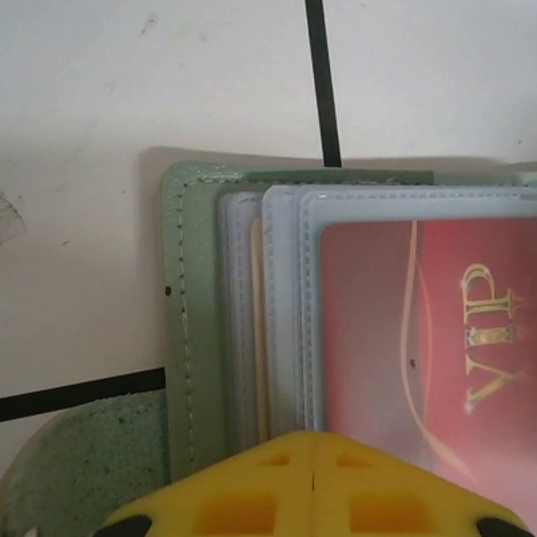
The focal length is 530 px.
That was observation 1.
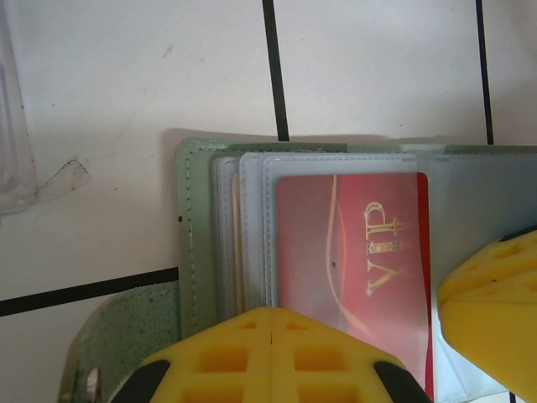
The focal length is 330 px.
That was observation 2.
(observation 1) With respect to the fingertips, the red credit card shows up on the right side of the frame.
